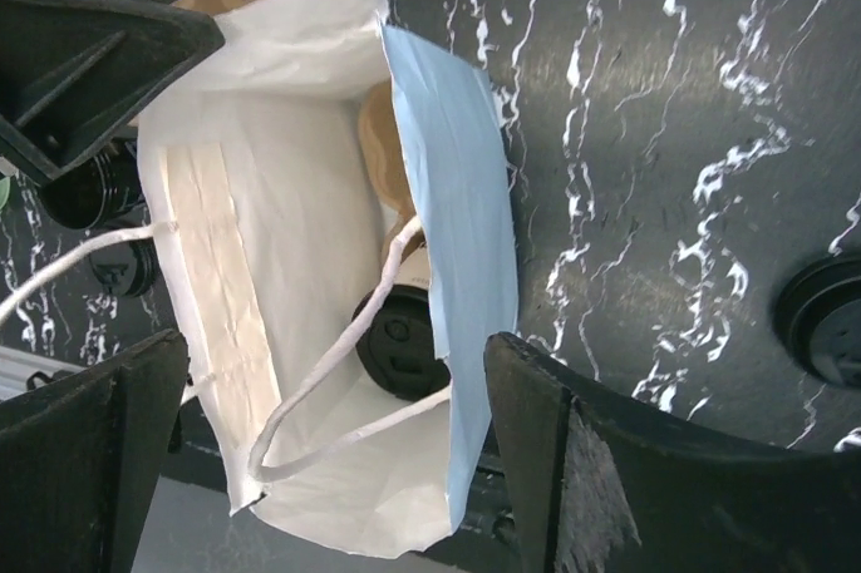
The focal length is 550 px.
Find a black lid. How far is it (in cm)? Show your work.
Pixel: (835, 302)
Edges: (833, 258), (833, 383)
Apparent span = 383 - 258 = 125 px
Physical span ≈ 8.3 cm
Distance from the camera = focal length × physical span / apparent span = 550 × 8.3 / 125 = 36.5 cm
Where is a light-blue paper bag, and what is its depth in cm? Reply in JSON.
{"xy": [350, 460], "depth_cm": 29.9}
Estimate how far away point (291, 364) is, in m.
0.32
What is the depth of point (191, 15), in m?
0.20
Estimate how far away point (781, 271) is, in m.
0.39
